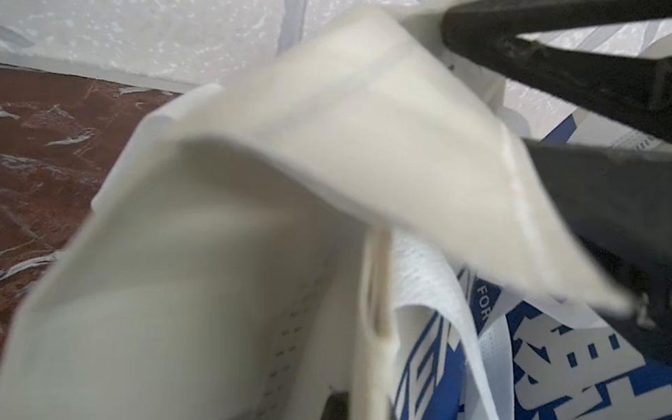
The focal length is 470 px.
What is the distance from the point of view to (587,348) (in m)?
0.21

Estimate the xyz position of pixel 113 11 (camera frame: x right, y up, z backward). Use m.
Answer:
(-0.215, 0.182, -0.446)

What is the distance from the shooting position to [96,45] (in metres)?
0.47

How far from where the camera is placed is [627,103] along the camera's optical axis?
0.12 meters

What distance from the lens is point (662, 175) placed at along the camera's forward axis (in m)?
0.07

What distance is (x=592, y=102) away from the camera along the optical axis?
12.2 cm

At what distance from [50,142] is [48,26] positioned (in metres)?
0.14

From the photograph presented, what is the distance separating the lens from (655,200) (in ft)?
0.24

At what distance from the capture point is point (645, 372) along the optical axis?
183 millimetres

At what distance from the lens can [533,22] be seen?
0.332 ft

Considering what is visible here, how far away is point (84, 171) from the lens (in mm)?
384

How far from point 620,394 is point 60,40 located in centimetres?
52.2

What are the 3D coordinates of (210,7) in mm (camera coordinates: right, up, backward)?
(-125, 191, -456)

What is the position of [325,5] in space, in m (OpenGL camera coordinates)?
(-0.011, 0.201, -0.471)
